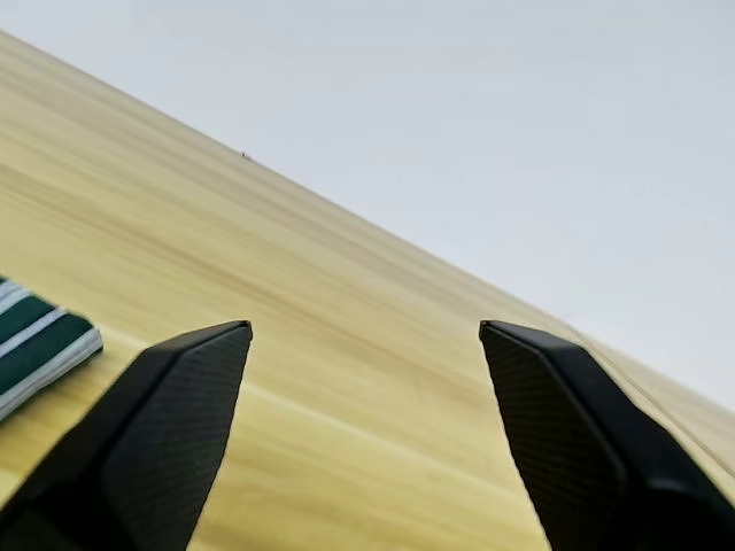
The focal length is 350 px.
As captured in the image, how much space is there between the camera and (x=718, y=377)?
686mm

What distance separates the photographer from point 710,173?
1.777ft

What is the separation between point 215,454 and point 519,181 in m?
0.604

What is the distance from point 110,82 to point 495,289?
72.4 cm

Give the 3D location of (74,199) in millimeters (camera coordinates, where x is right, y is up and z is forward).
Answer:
(-224, 76, 267)

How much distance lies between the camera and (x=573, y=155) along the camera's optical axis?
0.546 meters

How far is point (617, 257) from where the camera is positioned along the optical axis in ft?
1.993

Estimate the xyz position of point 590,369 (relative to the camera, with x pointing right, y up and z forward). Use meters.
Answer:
(0.042, -0.013, 0.065)

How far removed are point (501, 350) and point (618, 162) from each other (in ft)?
2.049

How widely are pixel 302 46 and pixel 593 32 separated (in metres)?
0.404

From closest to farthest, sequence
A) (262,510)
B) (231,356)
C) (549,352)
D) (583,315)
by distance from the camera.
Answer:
(549,352)
(231,356)
(262,510)
(583,315)

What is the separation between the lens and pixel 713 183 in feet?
1.794

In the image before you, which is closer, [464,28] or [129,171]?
[129,171]

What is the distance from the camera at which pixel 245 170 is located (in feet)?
1.770

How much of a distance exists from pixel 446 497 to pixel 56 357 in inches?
7.62

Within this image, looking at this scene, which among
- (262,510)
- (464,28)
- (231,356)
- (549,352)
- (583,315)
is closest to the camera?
(549,352)

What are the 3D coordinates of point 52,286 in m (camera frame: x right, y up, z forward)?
(-0.170, 0.006, 0.188)

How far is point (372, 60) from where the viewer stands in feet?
1.626

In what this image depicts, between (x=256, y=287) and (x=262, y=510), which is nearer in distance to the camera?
(x=262, y=510)

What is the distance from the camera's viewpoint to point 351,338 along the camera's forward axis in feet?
0.952

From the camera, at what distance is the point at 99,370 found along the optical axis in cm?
15.2

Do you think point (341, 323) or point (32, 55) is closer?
point (341, 323)

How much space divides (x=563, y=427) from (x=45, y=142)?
44.3 cm
